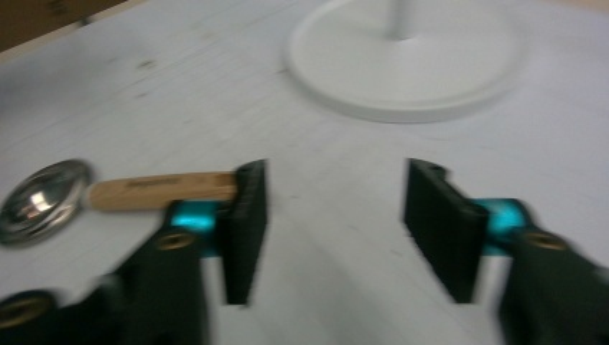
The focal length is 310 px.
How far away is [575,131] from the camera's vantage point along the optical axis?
0.193 metres

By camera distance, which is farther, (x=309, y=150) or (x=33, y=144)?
(x=33, y=144)

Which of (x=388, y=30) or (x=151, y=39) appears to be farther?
(x=151, y=39)

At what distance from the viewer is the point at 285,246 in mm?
176

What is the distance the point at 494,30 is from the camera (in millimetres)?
252

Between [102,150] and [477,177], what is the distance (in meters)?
0.279

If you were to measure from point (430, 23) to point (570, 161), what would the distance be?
6.40 inches

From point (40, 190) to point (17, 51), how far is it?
0.304m

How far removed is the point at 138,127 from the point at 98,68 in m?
0.139

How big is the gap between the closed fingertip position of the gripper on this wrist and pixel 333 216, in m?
0.073

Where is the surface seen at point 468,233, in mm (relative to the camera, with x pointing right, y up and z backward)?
(39, -14, -72)

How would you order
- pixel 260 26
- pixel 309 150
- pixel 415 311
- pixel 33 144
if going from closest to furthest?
pixel 415 311 → pixel 309 150 → pixel 33 144 → pixel 260 26

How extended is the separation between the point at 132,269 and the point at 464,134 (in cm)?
20.6

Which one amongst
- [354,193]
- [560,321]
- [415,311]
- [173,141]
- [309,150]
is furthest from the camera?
[173,141]

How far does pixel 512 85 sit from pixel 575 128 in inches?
1.87

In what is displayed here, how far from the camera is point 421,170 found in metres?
0.094

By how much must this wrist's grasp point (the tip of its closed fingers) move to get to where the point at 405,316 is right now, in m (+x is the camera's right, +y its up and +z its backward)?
(0.038, -0.059, -0.032)

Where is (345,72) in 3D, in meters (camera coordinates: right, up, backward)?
(0.033, 0.080, -0.248)

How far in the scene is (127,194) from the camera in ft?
0.641

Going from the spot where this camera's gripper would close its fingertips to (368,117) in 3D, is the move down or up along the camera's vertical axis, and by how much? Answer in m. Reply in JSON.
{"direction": "up", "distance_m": 0.048}

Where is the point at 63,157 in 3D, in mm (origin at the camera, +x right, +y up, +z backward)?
(-200, 13, -258)

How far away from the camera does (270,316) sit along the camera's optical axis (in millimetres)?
154

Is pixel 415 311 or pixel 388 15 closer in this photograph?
pixel 415 311

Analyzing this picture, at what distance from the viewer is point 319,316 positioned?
150 mm

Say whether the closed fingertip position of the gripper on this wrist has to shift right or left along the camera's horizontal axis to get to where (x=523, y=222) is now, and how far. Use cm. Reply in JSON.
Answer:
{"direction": "right", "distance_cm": 4.3}

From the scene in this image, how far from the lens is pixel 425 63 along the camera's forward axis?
0.240 meters

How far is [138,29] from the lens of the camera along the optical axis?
39.2cm
